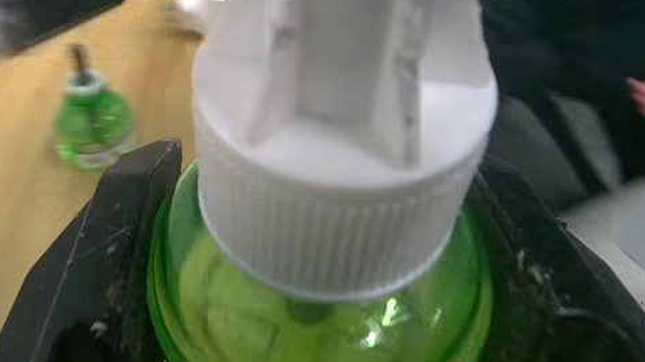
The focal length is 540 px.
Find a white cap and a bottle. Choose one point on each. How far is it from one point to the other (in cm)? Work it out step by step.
White cap: pixel (384, 146), depth ≈ 5.3 cm
Bottle: pixel (93, 122), depth ≈ 30.8 cm
Gap in the image plane ≈ 10.2 cm
Depth gap = 30.8 - 5.3 = 25.5 cm
Straight-line distance = sqrt(gap in the image plane^2 + depth gap^2) = sqrt(10.2^2 + 25.5^2) = 27.5 cm
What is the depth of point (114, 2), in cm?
6.8
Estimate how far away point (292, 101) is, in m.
0.054
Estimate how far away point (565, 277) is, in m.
0.060
